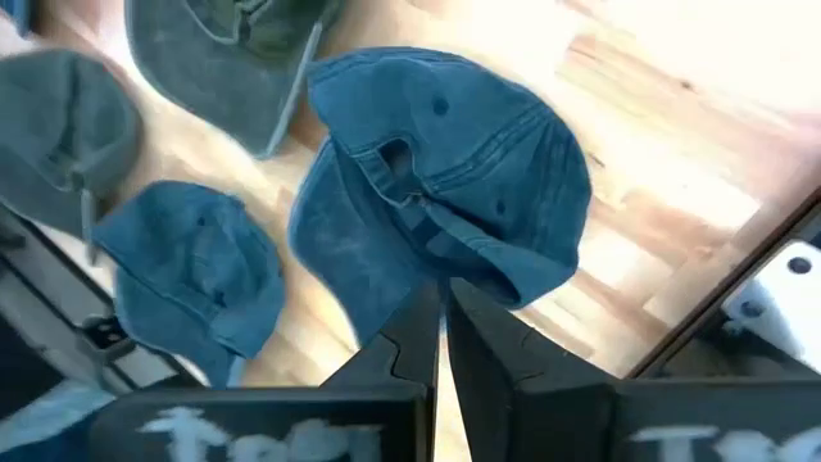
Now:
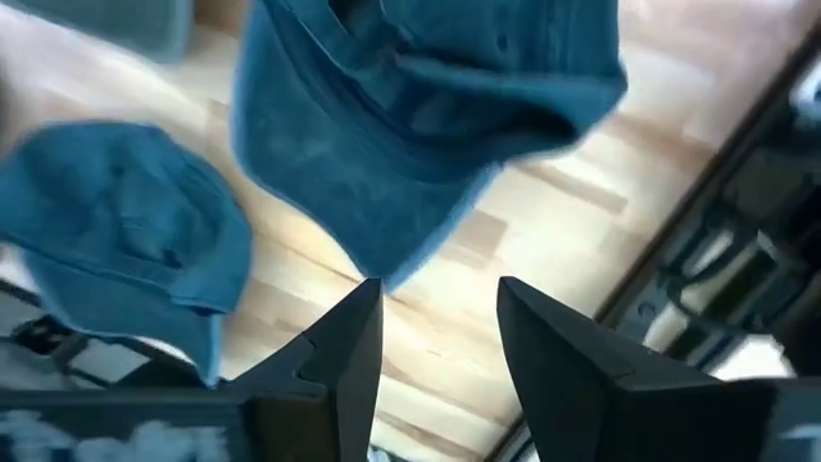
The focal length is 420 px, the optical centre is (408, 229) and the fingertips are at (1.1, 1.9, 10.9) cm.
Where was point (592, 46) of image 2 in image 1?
[562, 229]
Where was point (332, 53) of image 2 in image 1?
[376, 183]
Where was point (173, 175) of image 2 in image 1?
[239, 237]
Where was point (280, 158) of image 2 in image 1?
[321, 246]
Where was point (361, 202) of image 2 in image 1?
[373, 294]
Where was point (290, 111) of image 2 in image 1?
[337, 215]
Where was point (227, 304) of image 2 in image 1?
[250, 352]
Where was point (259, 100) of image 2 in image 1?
[315, 204]
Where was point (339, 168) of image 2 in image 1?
[364, 265]
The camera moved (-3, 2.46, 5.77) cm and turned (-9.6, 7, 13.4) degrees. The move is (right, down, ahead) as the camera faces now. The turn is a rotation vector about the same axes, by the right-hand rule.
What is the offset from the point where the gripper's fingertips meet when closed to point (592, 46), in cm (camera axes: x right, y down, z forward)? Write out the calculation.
In image 1: (562, 229)
Lens distortion: small
With the camera's turn undone = (562, 229) rotated by (9.6, -7, -13.4) degrees = (497, 130)
Disparity in x = 497 - 592 = -95 px
Pixels from centre = 497 - 408 = 89 px
Depth = (focal length * move right - pixels from centre * move ahead) / disparity = (420 * (-3) - 89 * 5.77) / (-95) = (-1260 - 513.53) / (-95) = -1773.53 / (-95) = 18.7 cm
Right of the camera = (x - centre x) * depth / focal length = (592 - 408) * 18.7 / 420 = 8.2 cm
Down from the camera = (y - centre y) * depth / focal length = (46 - 229) * 18.7 / 420 = -8.1 cm
From the fingertips = (right, down, depth) - fingertips = (8.2, -8.1, 18.7) - (1.1, 1.9, 10.9) = (7.1, -10.0, 7.8) cm
If I closed now, would that point be between the fingertips? no
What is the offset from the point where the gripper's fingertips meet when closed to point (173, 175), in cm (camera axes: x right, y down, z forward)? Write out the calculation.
In image 1: (239, 237)
Lens distortion: small
With the camera's turn undone = (239, 237) rotated by (9.6, -7, -13.4) degrees = (174, 213)
Disparity in y = 213 - 175 = 38 px
Pixels from centre = 213 - 229 = -16 px
Depth = (focal length * move down - pixels from centre * move ahead) / disparity = (420 * 2.46 - (-16) * 5.77) / 38 = (1033.2 - (-92.32)) / 38 = 1125.52 / 38 = 29.6 cm
Right of the camera ~ -16.8 cm
Down from the camera ~ -3.9 cm
From the fingertips = (right, down, depth) - fingertips = (-16.8, -3.9, 29.6) - (1.1, 1.9, 10.9) = (-17.9, -5.8, 18.7) cm
If I closed now, would that point be between the fingertips? no
